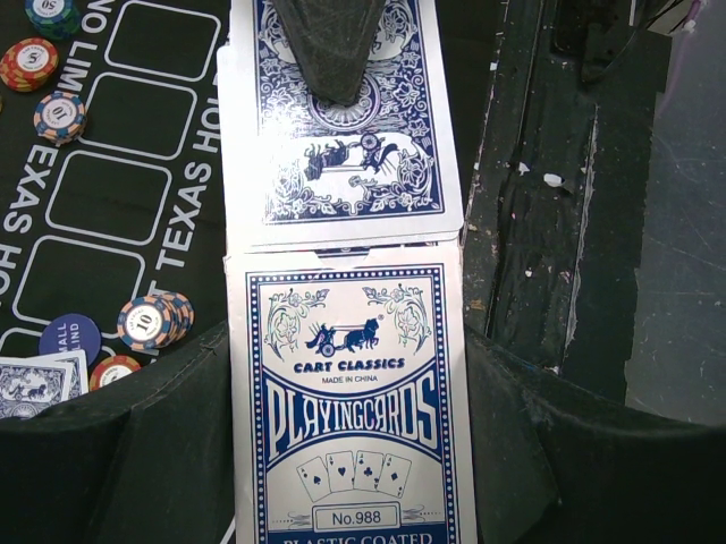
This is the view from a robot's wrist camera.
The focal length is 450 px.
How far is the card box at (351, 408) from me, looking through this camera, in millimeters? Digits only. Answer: 116
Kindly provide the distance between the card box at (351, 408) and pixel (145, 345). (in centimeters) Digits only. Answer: 26.5
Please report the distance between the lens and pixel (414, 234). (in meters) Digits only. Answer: 0.125
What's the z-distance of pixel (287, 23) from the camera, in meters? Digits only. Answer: 0.124
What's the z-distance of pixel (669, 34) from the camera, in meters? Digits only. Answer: 0.435
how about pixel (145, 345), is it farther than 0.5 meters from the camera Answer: no
